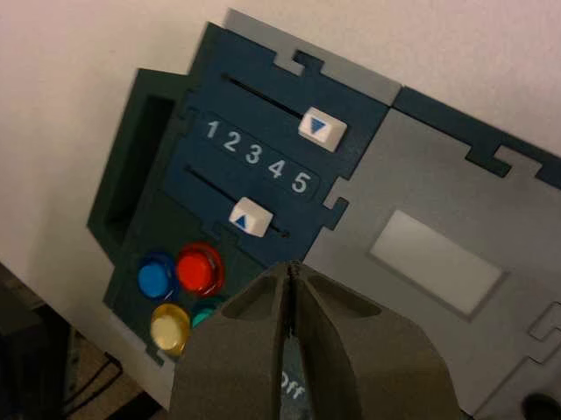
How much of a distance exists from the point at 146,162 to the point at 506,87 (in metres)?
0.226

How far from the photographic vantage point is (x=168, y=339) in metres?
0.224

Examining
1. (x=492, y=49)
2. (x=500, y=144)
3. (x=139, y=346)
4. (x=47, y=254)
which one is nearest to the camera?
(x=500, y=144)

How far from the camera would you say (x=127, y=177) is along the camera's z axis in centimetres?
24.3

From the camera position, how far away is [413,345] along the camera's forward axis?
0.207 ft

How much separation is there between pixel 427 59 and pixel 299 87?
104 millimetres

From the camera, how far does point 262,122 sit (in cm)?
19.0

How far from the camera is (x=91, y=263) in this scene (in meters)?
0.388

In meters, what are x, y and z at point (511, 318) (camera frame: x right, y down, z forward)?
(0.094, 0.045, 0.154)

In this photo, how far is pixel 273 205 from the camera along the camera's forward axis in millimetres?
193

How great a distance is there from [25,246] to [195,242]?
342 millimetres

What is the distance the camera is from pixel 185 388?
0.056m

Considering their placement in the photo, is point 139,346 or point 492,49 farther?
point 139,346

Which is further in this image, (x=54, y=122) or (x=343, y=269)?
(x=54, y=122)

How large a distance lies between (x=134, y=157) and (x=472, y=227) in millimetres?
197

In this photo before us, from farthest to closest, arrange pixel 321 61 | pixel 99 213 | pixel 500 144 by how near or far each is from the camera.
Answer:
pixel 99 213
pixel 321 61
pixel 500 144

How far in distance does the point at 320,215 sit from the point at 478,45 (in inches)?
5.68

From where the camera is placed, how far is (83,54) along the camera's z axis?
360mm

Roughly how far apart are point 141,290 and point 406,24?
23.7 centimetres

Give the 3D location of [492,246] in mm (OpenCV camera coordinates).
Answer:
(86, 15, 154)

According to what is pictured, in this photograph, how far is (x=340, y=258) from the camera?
0.596ft

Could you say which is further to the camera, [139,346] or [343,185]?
[139,346]

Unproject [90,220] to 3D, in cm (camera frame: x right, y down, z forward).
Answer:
(-13.1, 0.7, 25.2)
